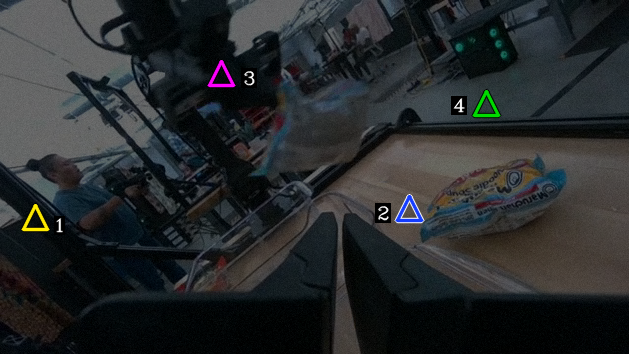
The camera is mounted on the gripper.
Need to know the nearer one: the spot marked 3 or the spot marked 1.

The spot marked 3.

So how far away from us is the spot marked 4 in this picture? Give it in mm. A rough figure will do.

I'd estimate 2597 millimeters.

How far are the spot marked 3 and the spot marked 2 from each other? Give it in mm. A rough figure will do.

Estimated: 315 millimeters.

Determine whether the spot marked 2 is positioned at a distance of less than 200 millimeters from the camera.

No

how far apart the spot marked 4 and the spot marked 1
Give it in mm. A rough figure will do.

Approximately 2865 millimeters.

